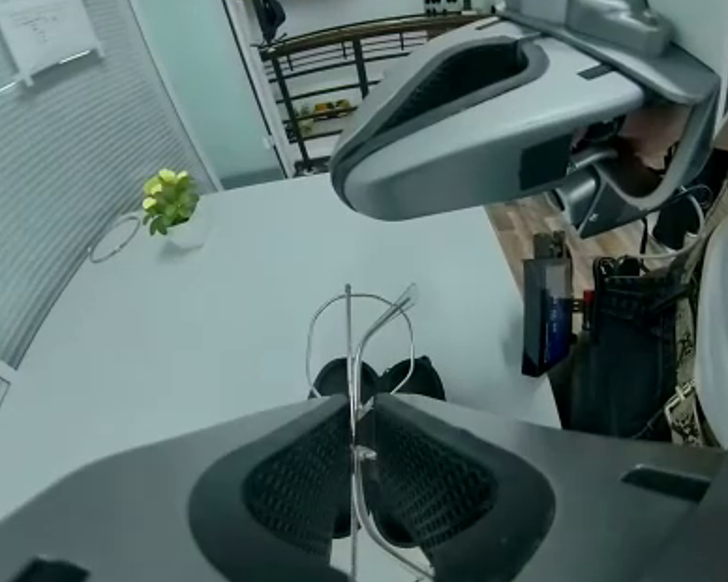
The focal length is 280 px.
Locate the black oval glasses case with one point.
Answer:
[411, 378]

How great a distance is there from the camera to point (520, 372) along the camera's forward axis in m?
0.286

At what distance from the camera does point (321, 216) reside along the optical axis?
1.656 ft

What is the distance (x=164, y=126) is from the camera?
34.00 inches

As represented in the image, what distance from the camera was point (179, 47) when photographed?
97.7 cm

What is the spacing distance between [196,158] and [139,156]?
32.8 cm

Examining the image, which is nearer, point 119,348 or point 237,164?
point 119,348

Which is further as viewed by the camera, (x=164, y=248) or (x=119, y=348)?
(x=164, y=248)

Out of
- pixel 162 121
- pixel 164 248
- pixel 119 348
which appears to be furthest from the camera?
pixel 162 121

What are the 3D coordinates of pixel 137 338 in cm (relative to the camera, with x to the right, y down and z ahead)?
(-36.9, 8.7, 39.2)

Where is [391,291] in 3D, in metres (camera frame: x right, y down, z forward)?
(0.037, 0.002, 0.380)

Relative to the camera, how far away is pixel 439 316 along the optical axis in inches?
13.63

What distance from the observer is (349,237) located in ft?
1.506

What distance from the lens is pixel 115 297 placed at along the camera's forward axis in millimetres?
464

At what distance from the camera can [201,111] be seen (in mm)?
1260

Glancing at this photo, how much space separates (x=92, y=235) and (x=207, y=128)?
1.065 metres

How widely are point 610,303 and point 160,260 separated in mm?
713

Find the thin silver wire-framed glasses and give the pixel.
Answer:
[349, 333]

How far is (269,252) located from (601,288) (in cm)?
45.8

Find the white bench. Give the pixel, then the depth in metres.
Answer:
(184, 325), 0.395 metres
